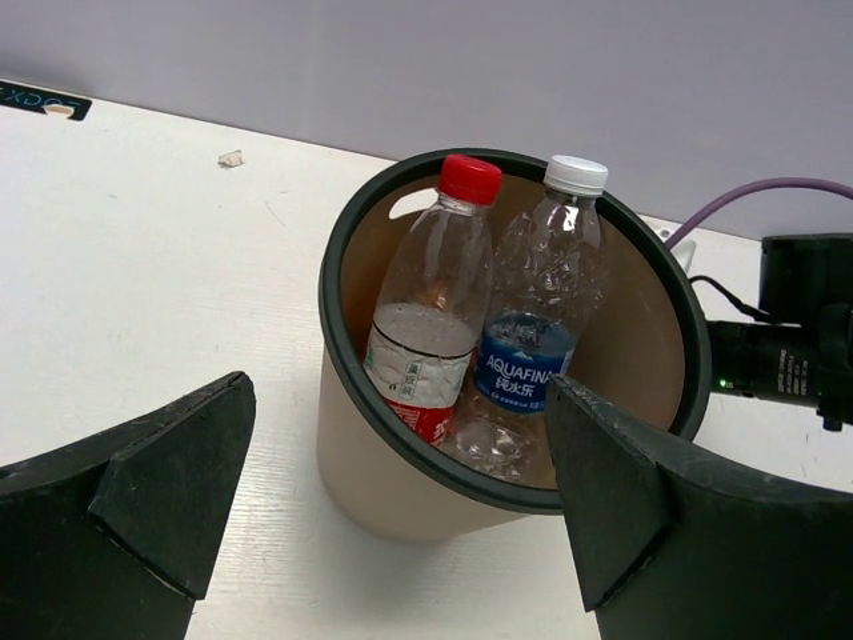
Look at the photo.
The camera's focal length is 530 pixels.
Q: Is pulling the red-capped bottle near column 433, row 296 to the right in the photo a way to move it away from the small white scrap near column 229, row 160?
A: yes
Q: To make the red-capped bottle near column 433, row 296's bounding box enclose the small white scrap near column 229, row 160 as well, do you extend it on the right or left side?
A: left
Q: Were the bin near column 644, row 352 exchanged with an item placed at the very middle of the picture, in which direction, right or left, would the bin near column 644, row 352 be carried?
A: left
